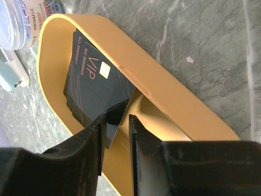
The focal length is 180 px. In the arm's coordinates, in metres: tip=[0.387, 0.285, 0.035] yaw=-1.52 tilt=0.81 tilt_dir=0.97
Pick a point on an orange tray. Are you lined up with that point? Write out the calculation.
Orange tray: at (177, 110)
Spot straight below the gripper: (117, 119)
Error right in the picture: about 0.054 m
Error up in the picture: about 0.030 m
Picture right, in the arm's axes = (cos(yaw), sin(yaw)) = (cos(-1.52), sin(-1.52)) = (0.051, -0.999)
Picture up, in the arm's axes = (-sin(yaw), cos(yaw)) = (0.999, 0.051)
Move = error right * picture right + error up * picture up = 0.054 * (0.051, -0.999) + 0.030 * (0.999, 0.051) = (0.033, -0.052) m
Goal = tip + move = (0.387, 0.285) + (0.033, -0.052) = (0.420, 0.233) m
Length of the move = sqrt(0.033^2 + (-0.052)^2) = 0.062 m
Lined up (within 0.02 m)? 0.062 >= 0.02, so no
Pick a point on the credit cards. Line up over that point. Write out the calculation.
Credit cards: at (91, 81)
Spot straight below the gripper: (117, 119)
Error right in the picture: about -0.026 m
Error up in the picture: about 0.029 m
Picture right, in the arm's axes = (cos(yaw), sin(yaw)) = (cos(-1.52), sin(-1.52)) = (0.051, -0.999)
Picture up, in the arm's axes = (-sin(yaw), cos(yaw)) = (0.999, 0.051)
Move = error right * picture right + error up * picture up = -0.026 * (0.051, -0.999) + 0.029 * (0.999, 0.051) = (0.028, 0.027) m
Goal = tip + move = (0.387, 0.285) + (0.028, 0.027) = (0.415, 0.312) m
Length of the move = sqrt(0.028^2 + 0.027^2) = 0.039 m
Lined up to begin with (within 0.02 m)? 0.039 >= 0.02, so no
